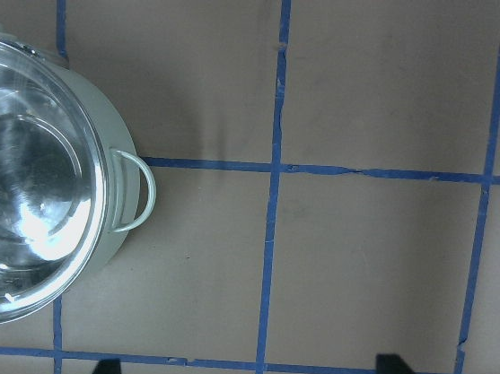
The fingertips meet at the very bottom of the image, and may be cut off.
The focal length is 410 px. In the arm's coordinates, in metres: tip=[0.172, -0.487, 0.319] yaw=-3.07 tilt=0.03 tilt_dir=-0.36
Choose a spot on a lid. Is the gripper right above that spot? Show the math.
Lid: at (20, 129)
Going straight down, the gripper lands at: (235, 244)
Gap right in the image ≈ -0.219 m
Gap up in the image ≈ 0.128 m
Image right, in the arm's axes = (cos(yaw), sin(yaw)) = (cos(-3.07), sin(-3.07)) = (-0.997, -0.072)
Image up, in the arm's axes = (-sin(yaw), cos(yaw)) = (0.072, -0.997)
Move = gap right · image right + gap up · image up = -0.219 · (-0.997, -0.072) + 0.128 · (0.072, -0.997) = (0.228, -0.112) m
Goal = tip + move = (0.172, -0.487) + (0.228, -0.112) = (0.400, -0.599) m
Length of the move = √(0.228² + (-0.112)²) = 0.254 m
Lined up (within 0.02 m)? 0.254 ≥ 0.02, so no
